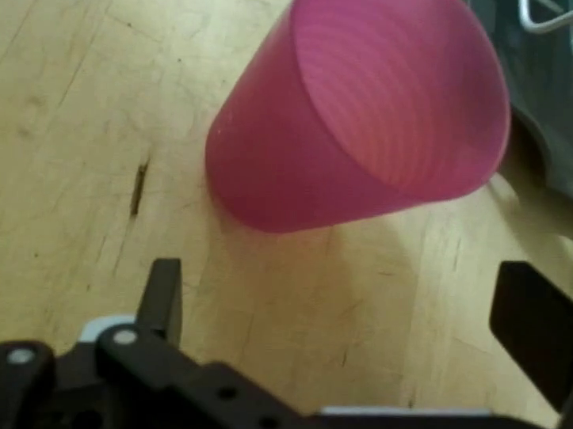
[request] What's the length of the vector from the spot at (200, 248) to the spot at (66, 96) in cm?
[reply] 7.3 centimetres
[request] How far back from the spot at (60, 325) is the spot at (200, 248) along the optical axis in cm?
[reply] 3.2 centimetres
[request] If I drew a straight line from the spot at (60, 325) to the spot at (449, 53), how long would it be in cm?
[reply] 15.1 centimetres
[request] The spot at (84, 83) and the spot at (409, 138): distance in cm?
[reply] 11.7 centimetres
